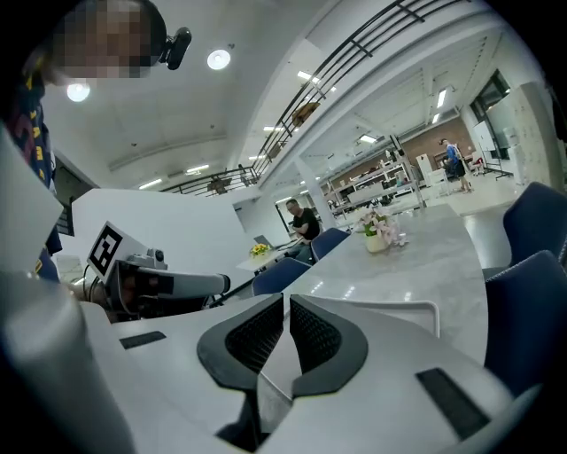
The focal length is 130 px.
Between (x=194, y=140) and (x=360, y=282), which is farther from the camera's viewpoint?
(x=194, y=140)

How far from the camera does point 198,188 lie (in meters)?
4.344

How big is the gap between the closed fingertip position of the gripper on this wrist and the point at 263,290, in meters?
0.612

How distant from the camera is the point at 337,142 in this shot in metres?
3.582

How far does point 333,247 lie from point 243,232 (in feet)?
8.332

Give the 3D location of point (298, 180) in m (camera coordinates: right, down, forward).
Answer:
(0.556, -2.053, 5.252)

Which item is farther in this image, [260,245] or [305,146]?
[305,146]

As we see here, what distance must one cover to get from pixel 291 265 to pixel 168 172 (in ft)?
26.204

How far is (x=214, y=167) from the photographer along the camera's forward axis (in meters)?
6.516

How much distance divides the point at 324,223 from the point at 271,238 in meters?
2.736

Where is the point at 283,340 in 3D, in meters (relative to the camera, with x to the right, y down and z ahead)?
(-0.001, 0.290, 0.299)

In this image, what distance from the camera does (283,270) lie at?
0.746 meters

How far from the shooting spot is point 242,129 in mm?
4382

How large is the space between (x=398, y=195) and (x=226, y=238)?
7094mm

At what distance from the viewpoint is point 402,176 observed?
1.899 metres

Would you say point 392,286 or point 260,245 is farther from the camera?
point 260,245

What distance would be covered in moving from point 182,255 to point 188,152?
18.289 ft

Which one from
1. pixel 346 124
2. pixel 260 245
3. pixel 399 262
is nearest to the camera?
pixel 399 262

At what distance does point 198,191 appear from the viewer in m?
4.343

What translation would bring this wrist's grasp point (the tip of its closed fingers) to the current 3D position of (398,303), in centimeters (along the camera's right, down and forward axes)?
(25.4, 10.5, 11.1)

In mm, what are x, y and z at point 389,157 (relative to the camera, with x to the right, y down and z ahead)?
(1947, -1364, 1930)

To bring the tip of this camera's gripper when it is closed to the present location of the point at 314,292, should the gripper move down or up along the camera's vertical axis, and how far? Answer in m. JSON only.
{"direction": "down", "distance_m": 0.180}

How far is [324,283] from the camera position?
505mm

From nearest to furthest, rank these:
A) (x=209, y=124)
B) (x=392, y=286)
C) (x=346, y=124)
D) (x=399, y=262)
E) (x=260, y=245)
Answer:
(x=392, y=286), (x=399, y=262), (x=260, y=245), (x=346, y=124), (x=209, y=124)

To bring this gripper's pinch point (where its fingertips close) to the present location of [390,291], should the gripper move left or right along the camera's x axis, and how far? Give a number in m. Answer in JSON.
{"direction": "right", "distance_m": 0.294}

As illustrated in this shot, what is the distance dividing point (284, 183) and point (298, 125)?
2.398 metres

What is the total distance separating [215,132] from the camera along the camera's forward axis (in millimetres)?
4660
